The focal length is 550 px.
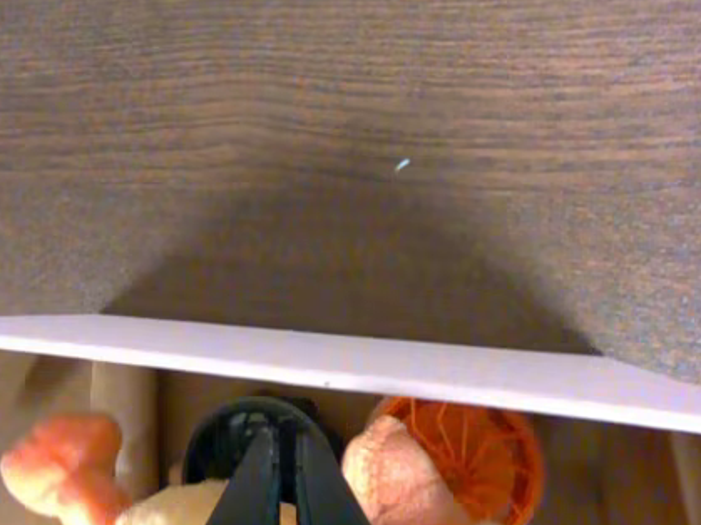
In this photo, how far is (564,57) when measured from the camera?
0.624ft

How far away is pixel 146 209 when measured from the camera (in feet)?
0.68

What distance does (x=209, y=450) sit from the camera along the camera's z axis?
0.17 meters

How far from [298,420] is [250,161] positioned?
9.7 centimetres

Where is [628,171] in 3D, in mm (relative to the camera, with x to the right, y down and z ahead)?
(89, -29, 184)

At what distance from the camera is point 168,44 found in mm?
213

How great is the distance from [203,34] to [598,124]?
0.485 feet

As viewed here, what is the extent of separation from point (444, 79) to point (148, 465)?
0.18 m

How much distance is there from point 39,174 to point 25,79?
0.04 metres

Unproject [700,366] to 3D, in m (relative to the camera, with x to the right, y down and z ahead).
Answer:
(0.106, 0.032, 0.176)

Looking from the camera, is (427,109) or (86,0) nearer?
(427,109)

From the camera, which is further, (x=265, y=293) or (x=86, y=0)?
(x=86, y=0)

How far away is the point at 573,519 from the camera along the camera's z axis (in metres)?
0.18

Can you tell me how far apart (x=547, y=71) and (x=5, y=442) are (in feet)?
0.70

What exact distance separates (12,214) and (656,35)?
0.25 meters

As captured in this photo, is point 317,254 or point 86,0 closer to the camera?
point 317,254

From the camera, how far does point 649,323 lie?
17.9 cm

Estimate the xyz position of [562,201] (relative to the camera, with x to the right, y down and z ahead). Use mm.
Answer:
(69, -20, 186)

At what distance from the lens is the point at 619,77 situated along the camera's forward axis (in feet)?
0.61

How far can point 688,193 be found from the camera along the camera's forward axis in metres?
0.18

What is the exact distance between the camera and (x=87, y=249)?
210mm
